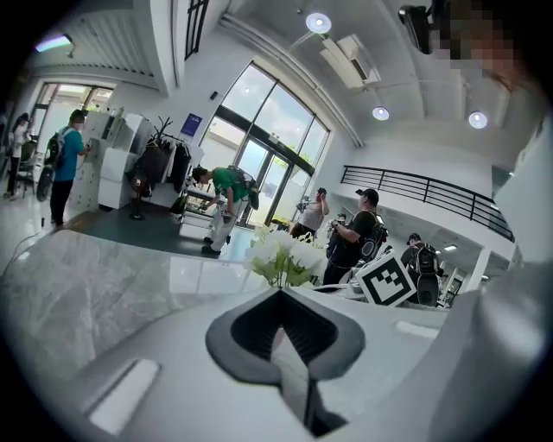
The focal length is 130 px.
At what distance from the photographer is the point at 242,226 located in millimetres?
3585

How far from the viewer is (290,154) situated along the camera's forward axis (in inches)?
140.84

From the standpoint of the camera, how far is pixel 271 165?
135.68 inches

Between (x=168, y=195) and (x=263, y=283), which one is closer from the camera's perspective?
(x=263, y=283)

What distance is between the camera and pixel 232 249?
218.3 cm

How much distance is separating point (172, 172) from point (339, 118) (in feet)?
16.042

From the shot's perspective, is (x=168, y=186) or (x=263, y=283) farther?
(x=168, y=186)

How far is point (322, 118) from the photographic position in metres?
3.581

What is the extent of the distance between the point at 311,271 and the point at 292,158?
13.212 feet

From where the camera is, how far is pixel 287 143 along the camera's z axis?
343.5cm

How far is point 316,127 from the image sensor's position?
148.51 inches

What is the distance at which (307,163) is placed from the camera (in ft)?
13.061

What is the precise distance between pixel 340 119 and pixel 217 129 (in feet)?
12.449

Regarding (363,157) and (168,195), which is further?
(363,157)

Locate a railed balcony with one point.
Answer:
(432, 186)

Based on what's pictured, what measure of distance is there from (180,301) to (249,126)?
3631 millimetres

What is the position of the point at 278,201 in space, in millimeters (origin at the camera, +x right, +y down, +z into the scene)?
(17, -686, 3907)

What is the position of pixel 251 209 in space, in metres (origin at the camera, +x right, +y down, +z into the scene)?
(-0.753, -0.413, 3.569)
